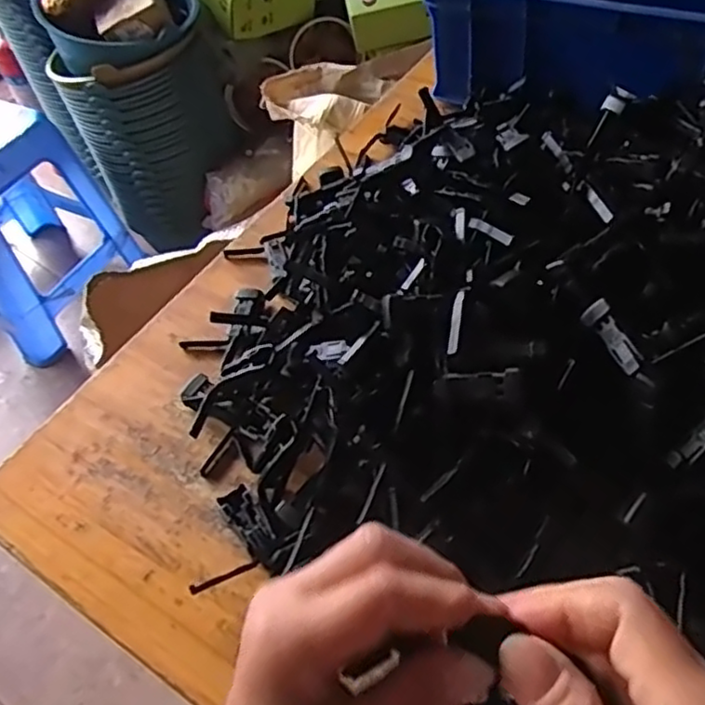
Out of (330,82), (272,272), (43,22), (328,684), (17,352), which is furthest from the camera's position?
(17,352)

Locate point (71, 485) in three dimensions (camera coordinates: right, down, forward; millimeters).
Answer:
(-173, 79, 431)

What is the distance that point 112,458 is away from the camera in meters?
0.442

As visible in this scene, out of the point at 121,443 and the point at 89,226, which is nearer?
the point at 121,443

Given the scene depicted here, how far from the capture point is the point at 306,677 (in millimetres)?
222

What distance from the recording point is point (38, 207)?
5.332 feet

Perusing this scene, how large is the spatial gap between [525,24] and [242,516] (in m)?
0.444

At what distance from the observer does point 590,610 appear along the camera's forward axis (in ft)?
0.743

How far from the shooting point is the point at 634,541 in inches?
12.84

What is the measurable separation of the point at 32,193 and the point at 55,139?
1.293 feet

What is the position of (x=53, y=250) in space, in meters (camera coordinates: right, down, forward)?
(-0.763, -0.268, 1.707)

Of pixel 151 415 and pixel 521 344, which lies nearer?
pixel 521 344

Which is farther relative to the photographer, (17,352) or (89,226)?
(89,226)

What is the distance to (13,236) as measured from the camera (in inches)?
64.06

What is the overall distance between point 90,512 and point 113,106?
102.2 centimetres

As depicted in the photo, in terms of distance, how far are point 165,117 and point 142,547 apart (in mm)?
1011

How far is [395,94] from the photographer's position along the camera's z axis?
64.7cm

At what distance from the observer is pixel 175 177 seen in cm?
133.7

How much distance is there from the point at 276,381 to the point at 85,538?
0.469 ft

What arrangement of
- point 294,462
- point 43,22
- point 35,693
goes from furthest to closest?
point 43,22 > point 35,693 > point 294,462

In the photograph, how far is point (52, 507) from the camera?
0.424 meters

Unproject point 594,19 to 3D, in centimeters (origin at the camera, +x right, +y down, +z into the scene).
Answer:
(19.1, -26.3, 49.4)

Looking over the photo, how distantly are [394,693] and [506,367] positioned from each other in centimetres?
16.7
